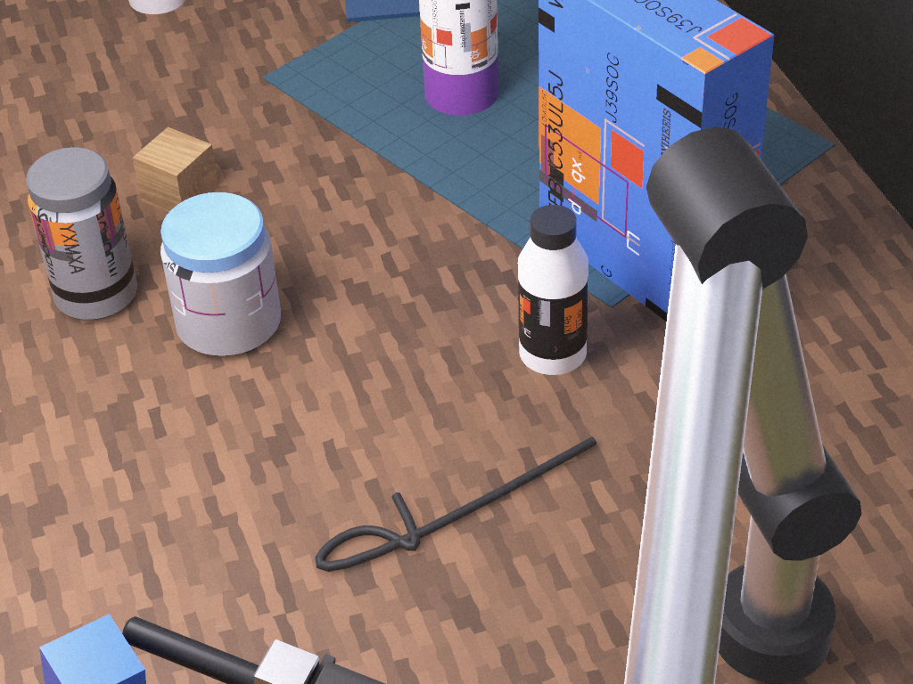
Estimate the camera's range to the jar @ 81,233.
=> 1.23 metres
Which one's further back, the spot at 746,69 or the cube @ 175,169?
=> the cube @ 175,169
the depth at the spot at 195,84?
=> 1.49 metres
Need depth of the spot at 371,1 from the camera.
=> 1.55 metres
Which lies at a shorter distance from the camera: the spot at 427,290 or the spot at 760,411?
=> the spot at 760,411
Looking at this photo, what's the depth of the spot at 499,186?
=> 1.38 metres
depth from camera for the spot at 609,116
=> 1.20 metres
